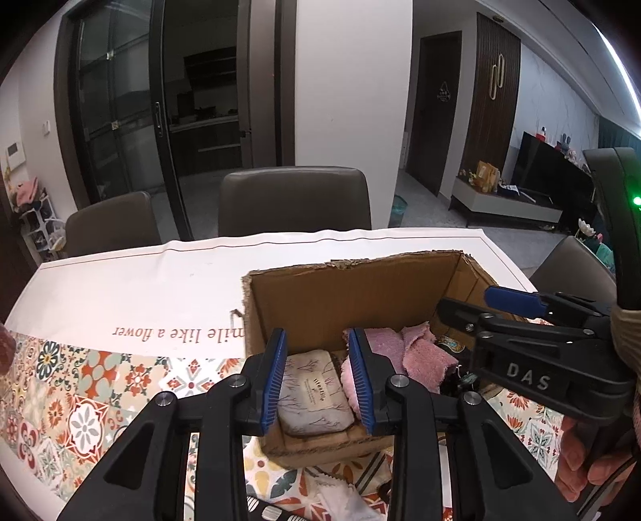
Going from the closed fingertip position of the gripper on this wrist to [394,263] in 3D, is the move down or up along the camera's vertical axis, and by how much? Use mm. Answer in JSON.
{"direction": "up", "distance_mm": 44}

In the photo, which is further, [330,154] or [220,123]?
[220,123]

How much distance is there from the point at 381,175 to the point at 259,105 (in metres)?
0.810

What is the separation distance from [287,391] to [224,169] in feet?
10.696

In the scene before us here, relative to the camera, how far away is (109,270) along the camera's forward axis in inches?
16.69

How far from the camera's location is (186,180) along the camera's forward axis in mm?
2813

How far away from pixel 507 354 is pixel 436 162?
3.080m

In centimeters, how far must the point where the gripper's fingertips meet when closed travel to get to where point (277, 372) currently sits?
3.9

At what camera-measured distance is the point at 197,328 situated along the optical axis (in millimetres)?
332

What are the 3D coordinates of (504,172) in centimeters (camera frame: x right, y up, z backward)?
(215.7, 116.4, -206.8)

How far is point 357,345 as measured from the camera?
4.16 inches

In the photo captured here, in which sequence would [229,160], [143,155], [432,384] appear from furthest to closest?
[229,160] > [143,155] > [432,384]

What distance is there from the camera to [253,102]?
112.3cm

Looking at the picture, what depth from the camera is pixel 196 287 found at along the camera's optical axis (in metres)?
0.397

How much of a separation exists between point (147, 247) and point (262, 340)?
46.7cm

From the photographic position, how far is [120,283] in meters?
0.394

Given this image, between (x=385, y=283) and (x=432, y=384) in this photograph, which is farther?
(x=385, y=283)

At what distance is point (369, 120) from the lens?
108.2 centimetres

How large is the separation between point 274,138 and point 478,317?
1372 millimetres

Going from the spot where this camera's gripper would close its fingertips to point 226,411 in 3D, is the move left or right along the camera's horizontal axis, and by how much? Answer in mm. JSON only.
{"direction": "left", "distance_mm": 28}

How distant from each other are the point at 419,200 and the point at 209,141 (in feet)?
8.728

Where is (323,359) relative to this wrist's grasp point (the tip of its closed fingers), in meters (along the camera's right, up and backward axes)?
(0.007, -0.066, -0.145)

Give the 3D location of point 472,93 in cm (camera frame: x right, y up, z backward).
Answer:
(148.1, 171.5, -153.9)

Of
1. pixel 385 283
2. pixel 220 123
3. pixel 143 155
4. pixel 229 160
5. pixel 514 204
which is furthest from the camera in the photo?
pixel 229 160

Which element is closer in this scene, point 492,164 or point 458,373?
point 458,373

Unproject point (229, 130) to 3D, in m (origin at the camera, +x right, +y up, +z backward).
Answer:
(-1.104, 1.780, -2.563)

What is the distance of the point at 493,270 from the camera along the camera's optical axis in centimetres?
45.3
